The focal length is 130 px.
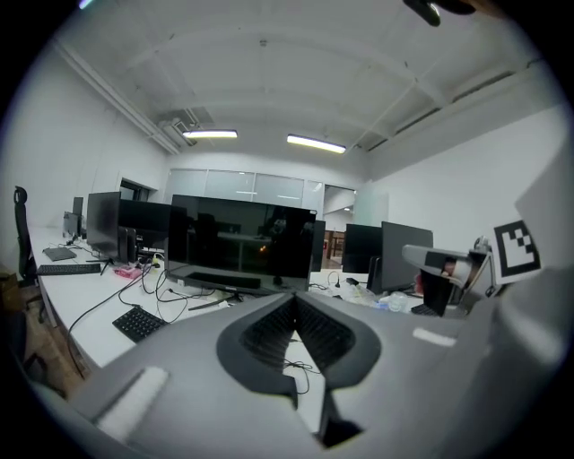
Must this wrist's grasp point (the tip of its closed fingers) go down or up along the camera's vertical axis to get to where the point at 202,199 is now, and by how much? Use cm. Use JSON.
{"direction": "up", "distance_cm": 16.8}

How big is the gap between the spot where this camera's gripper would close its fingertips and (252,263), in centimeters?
42.1

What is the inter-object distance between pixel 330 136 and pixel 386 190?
1.82 m

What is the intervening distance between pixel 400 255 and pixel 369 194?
2498mm

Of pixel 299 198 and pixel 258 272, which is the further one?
pixel 299 198

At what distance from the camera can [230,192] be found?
282.4 cm

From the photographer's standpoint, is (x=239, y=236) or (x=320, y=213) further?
(x=320, y=213)

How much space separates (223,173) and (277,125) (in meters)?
1.68

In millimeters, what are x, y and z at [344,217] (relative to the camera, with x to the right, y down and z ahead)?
(1448, -293, 3373)

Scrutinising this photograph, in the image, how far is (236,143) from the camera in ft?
9.18

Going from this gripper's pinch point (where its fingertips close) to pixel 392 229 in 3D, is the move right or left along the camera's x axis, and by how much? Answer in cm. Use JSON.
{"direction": "right", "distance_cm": 54.1}

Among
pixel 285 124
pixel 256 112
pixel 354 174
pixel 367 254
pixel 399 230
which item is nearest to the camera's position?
pixel 399 230

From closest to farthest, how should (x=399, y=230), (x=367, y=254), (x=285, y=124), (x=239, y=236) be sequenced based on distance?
1. (x=239, y=236)
2. (x=399, y=230)
3. (x=367, y=254)
4. (x=285, y=124)

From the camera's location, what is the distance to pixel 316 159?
9.926 feet

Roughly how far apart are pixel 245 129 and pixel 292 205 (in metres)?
2.25

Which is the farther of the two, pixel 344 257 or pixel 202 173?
pixel 202 173

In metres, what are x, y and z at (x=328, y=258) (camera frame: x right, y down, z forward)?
(1.003, 0.766, 3.325)

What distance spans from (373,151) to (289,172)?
7.723 ft

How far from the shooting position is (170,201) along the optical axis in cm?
264.7

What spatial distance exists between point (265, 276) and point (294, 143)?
331.9 cm

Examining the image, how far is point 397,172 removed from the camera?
2188mm

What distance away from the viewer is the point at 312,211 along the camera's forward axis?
52.3 cm

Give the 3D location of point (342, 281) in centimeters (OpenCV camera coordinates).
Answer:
(39.8, 40.2, 94.2)

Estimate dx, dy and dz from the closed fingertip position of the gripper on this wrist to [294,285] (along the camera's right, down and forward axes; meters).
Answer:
(0.014, 0.177, 0.412)

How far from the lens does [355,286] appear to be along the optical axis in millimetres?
778

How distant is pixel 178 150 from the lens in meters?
2.59

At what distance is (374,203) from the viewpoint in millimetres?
2579
